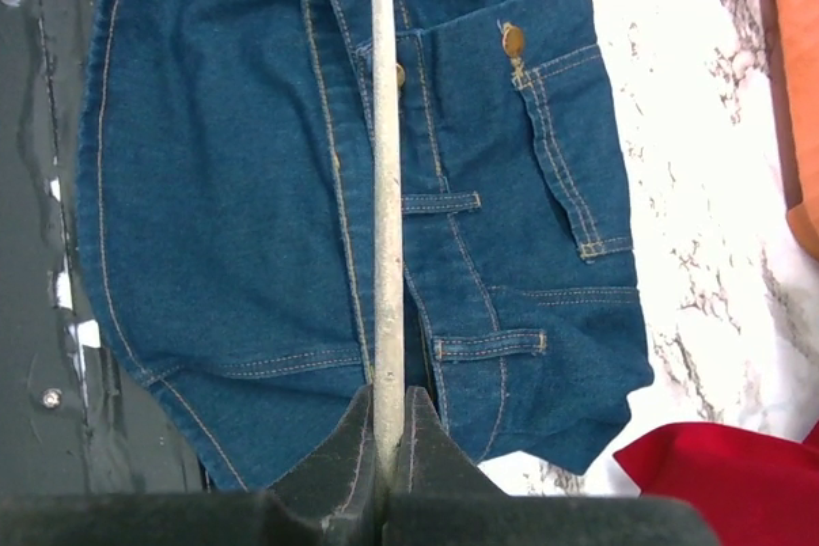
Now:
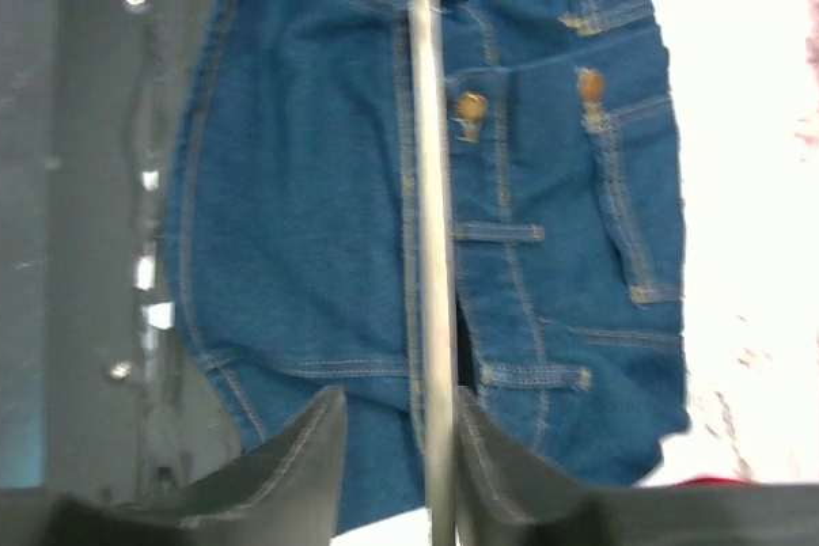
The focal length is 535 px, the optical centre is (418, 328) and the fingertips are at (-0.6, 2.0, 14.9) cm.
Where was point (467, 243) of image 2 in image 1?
[406, 218]
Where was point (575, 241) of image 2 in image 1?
[516, 202]
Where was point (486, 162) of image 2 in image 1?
[416, 131]
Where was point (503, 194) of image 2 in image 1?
[438, 163]
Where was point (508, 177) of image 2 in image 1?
[441, 144]
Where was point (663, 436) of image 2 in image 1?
[628, 390]
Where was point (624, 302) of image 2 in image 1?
[573, 259]
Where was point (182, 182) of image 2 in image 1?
[92, 187]
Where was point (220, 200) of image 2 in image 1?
[136, 202]
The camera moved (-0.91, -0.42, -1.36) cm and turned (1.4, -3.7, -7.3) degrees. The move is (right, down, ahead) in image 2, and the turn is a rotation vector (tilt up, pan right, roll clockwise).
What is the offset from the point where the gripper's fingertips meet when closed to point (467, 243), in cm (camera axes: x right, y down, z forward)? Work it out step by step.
Match in image 1: (406, 218)
Lens distortion: small
Corrected for the turn = (406, 218) rotated by (-1.4, 3.7, 7.3) degrees = (454, 233)
Shift in x = 454 - 467 = -13 px
Pixels from centre = 454 - 418 = 36 px
Depth = (focal length * move right - pixels from centre * move ahead) / shift = (535 * (-0.91) - 36 * (-1.36)) / (-13) = (-486.85 - (-48.96)) / (-13) = -437.89 / (-13) = 33.7 cm
Right of the camera = (x - centre x) * depth / focal length = (467 - 418) * 33.7 / 535 = 3.1 cm
Down from the camera = (y - centre y) * depth / focal length = (243 - 328) * 33.7 / 535 = -5.4 cm
From the fingertips = (right, down, depth) - fingertips = (3.1, -5.4, 33.7) - (-0.6, 2.0, 14.9) = (3.7, -7.4, 18.8) cm
Is that point where the fingertips would close? no
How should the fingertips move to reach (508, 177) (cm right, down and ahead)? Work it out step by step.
Match in image 1: (441, 144)
Lens distortion: small
Corrected for the turn = (441, 144) rotated by (-1.4, 3.7, 7.3) degrees = (498, 164)
Shift in y = 164 - 177 = -13 px
Pixels from centre = 164 - 328 = -164 px
Depth = (focal length * move down - pixels from centre * move ahead) / shift = (535 * (-0.42) - (-164) * (-1.36)) / (-13) = (-224.7 - 223.04) / (-13) = -447.74 / (-13) = 34.4 cm
Right of the camera = (x - centre x) * depth / focal length = (508 - 418) * 34.4 / 535 = 5.8 cm
Down from the camera = (y - centre y) * depth / focal length = (177 - 328) * 34.4 / 535 = -9.7 cm
From the fingertips = (right, down, depth) - fingertips = (5.8, -9.7, 34.4) - (-0.6, 2.0, 14.9) = (6.4, -11.7, 19.5) cm
Is that point where the fingertips would close? no
